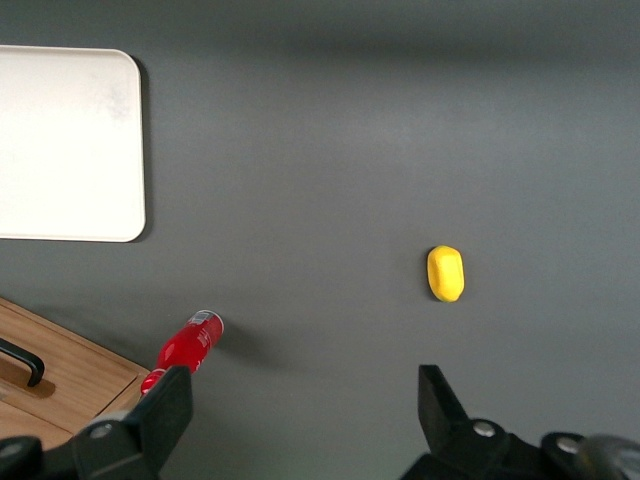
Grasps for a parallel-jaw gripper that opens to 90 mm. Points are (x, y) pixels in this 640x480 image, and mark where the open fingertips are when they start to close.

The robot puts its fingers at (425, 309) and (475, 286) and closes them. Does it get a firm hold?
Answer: No

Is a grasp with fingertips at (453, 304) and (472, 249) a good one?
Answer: No

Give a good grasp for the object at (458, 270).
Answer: [[414, 275], [470, 273]]

